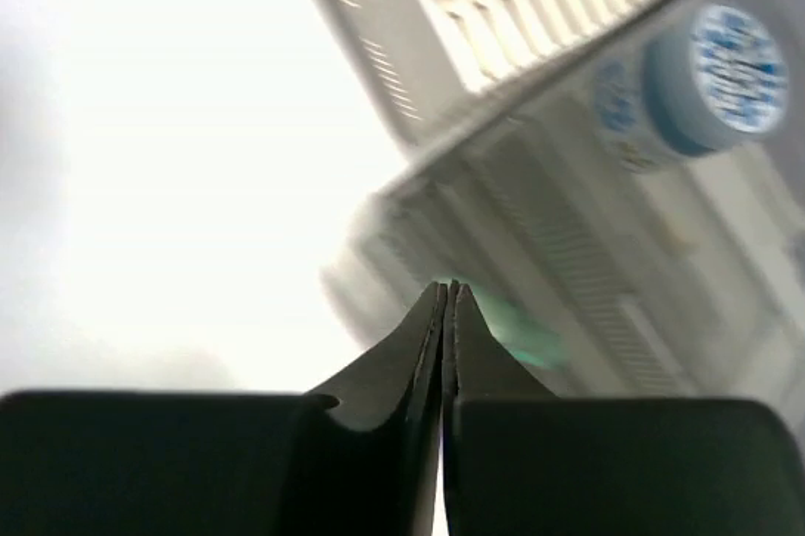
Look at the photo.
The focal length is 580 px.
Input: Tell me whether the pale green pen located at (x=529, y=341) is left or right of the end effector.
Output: Right
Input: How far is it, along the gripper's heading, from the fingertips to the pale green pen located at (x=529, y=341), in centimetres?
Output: 7.0 cm
